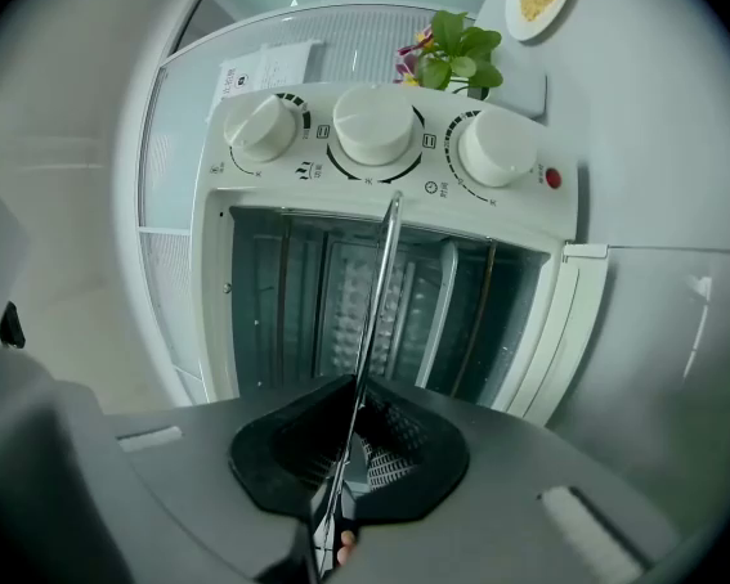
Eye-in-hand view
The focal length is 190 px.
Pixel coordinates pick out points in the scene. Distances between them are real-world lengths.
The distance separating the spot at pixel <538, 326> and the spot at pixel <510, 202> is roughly 8.0 centimetres.
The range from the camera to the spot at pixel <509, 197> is 8.2 centimetres.
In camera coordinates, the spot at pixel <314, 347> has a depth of 33.9 centimetres.
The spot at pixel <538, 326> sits 10.2 centimetres from the camera.
